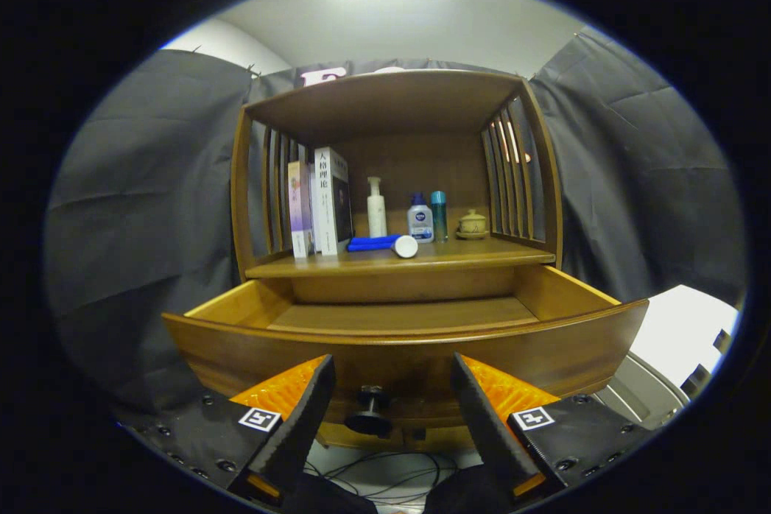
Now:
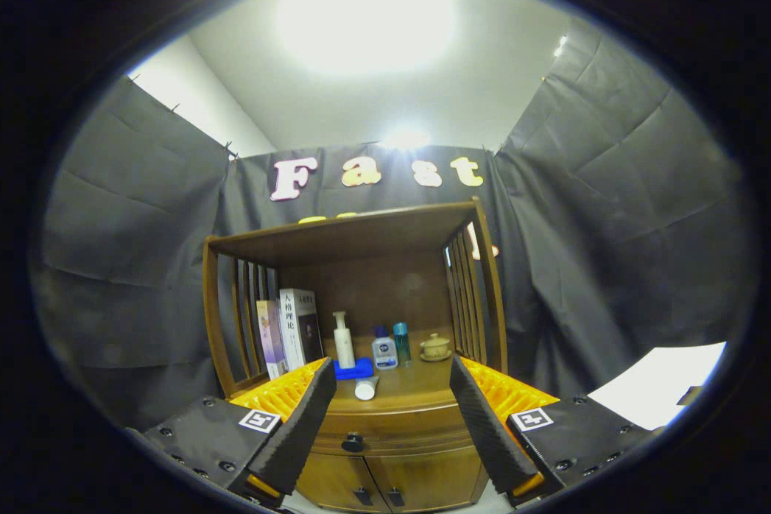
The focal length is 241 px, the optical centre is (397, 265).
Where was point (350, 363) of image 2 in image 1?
[382, 233]
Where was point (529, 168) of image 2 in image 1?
[563, 95]
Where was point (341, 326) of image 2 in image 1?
[375, 193]
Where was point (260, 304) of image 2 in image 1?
[292, 166]
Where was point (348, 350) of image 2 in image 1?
[381, 219]
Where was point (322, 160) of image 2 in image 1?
[350, 70]
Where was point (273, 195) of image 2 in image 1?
hidden
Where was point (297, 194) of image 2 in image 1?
hidden
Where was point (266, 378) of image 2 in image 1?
[289, 254]
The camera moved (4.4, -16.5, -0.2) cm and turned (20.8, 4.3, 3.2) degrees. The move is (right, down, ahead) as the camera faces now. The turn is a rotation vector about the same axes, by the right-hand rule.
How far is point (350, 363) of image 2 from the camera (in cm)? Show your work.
In image 1: (382, 233)
Lens distortion: too large to triangulate
Depth ≈ 57.0 cm
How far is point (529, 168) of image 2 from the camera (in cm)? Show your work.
In image 1: (563, 95)
Lens distortion: too large to triangulate
Depth ≈ 118.6 cm
